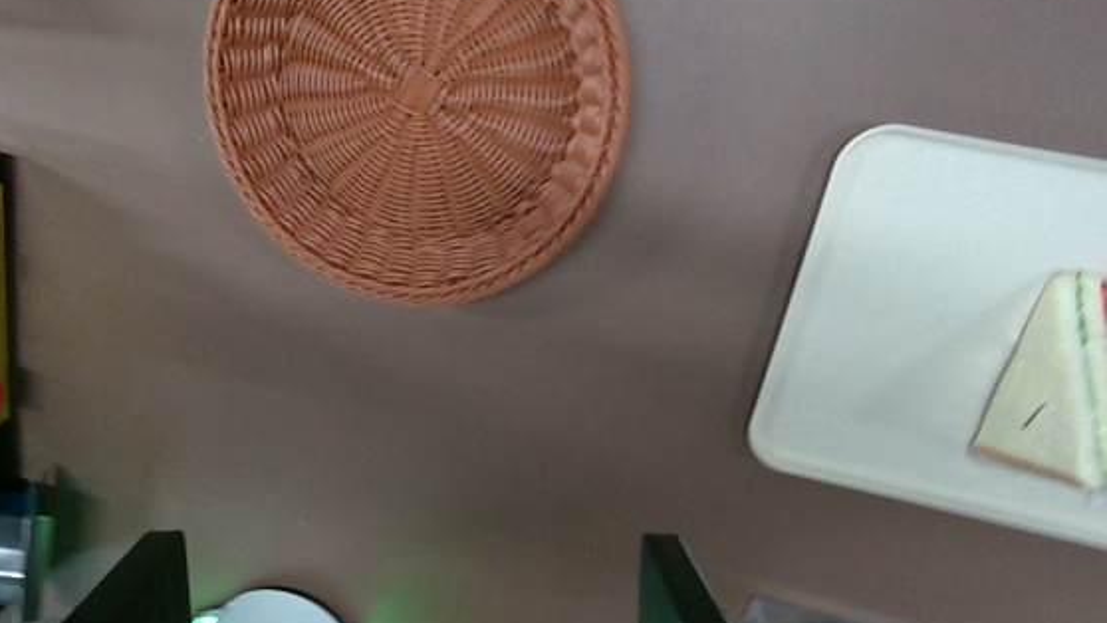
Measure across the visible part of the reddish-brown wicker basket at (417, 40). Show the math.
True size ≈ 28.8 cm
Edge pixels: (207, 77), (627, 77)
Apparent size = 627 − 207 = 420 px
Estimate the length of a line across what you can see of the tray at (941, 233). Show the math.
True size ≈ 26.8 cm
Edge pixels: (923, 503), (1008, 146)
Apparent size = √((1008 − 923)² + (503 − 146)²) = 367 px
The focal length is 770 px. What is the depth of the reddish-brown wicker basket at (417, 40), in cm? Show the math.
Distance from the camera = focal length × true size / apparent size = 770 × 28.8 / 420 = 52.8 cm
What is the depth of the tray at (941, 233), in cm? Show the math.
Distance from the camera = focal length × true size / apparent size = 770 × 26.8 / 367 = 56.2 cm
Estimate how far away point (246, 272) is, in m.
0.641
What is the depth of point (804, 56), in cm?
50.3
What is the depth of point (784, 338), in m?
0.564
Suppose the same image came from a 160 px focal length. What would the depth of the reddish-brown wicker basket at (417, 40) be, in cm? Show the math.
Distance from the camera = focal length × true size / apparent size = 160 × 28.8 / 420 = 11.0 cm
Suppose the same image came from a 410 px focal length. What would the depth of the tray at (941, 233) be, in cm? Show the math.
Distance from the camera = focal length × true size / apparent size = 410 × 26.8 / 367 = 29.9 cm
